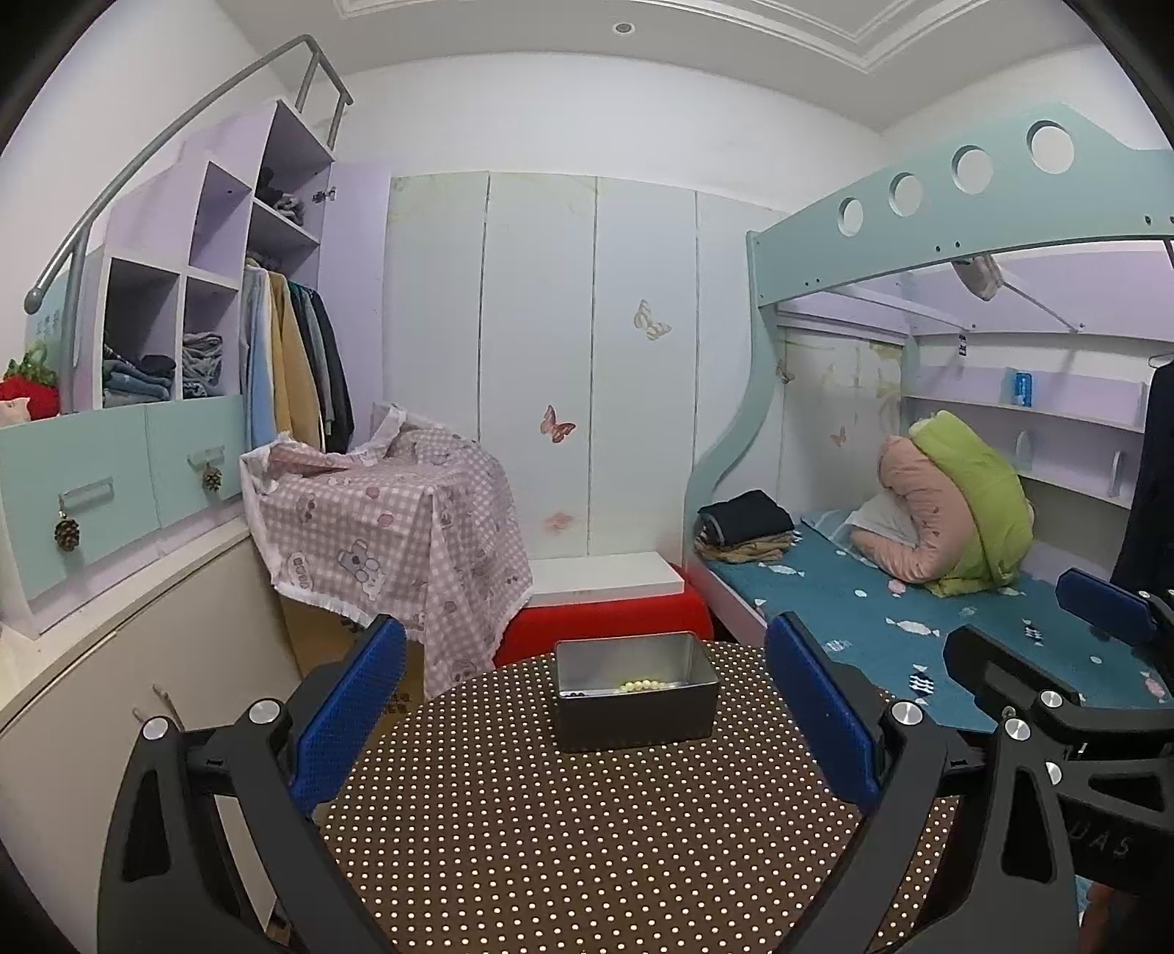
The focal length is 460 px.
The picture puts the white board at [540, 227] at a depth of five feet.
Ranking the red stool and the box at [596, 717] by depth, the farther comes out as the red stool.
